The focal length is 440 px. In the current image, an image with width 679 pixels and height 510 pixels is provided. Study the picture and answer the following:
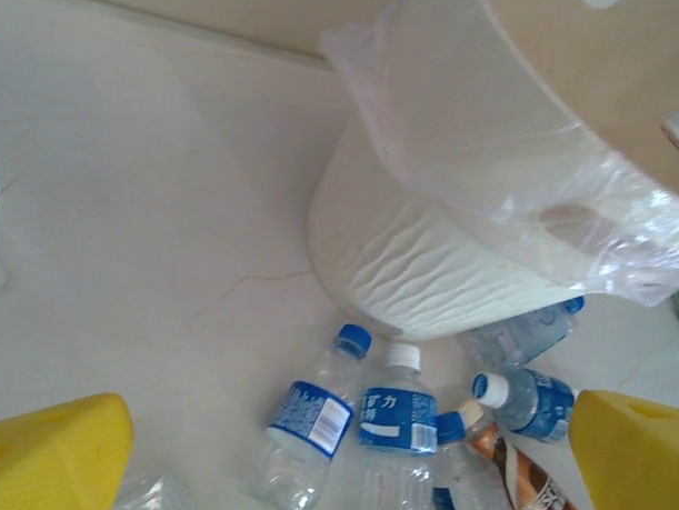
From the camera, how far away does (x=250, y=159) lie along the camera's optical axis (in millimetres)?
465

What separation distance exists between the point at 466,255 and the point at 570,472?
34.0 centimetres

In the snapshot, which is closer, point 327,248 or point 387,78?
point 387,78

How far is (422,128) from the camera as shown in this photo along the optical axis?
205 mm

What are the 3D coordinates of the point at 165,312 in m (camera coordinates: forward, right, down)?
(0.372, -0.148, 0.049)

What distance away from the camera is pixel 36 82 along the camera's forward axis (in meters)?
0.413

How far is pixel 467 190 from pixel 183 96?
1.231ft

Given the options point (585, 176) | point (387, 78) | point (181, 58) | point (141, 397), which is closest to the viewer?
point (585, 176)

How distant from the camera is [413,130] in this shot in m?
0.210

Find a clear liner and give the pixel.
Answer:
(486,152)

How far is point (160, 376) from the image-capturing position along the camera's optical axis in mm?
351

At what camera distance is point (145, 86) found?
0.455m

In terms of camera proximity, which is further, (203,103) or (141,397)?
(203,103)

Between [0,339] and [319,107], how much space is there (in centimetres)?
39.3

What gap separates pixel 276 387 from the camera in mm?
380

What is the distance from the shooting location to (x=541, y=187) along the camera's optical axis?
0.620 feet

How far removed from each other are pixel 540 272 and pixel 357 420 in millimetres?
220

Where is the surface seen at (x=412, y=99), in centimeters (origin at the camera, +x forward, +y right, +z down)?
(20.6, 3.5, -7.4)
